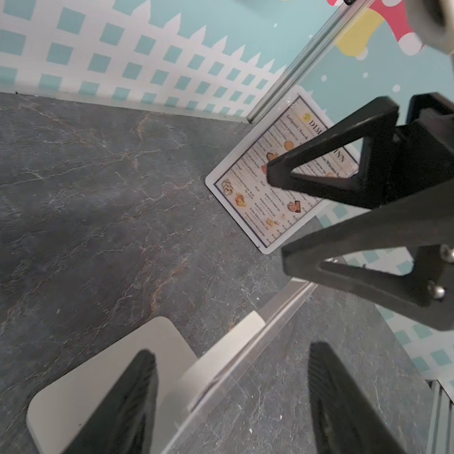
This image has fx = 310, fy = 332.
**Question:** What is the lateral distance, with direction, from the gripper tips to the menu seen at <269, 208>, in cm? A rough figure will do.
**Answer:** From here, 7 cm right.

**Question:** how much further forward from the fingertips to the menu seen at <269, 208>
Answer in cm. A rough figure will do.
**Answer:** Still 40 cm.

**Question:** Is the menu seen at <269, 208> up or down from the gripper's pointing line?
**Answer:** The gripper should go down.

